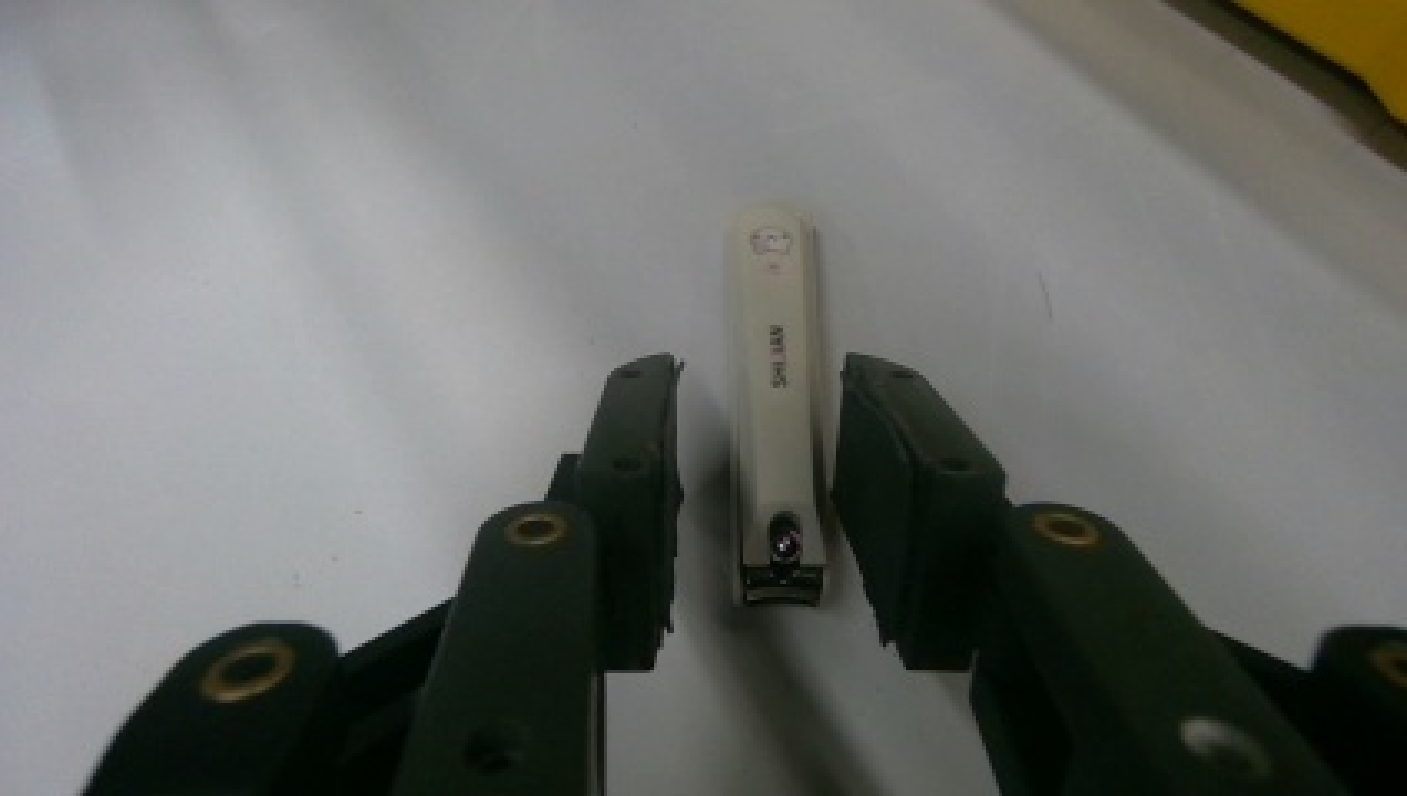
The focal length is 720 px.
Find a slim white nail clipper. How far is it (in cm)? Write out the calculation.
Position in the image: (778, 465)
Edges: (736, 405), (822, 404)
Size in the image = √((822 − 736)² + (405 − 404)²) = 86 px
Real size ≈ 1.2 cm
Distance from the camera = focal length × real size / size in the image = 720 × 1.2 / 86 = 10.0 cm
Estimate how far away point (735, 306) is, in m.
0.11
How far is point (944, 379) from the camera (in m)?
0.12
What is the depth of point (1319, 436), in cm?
11.6
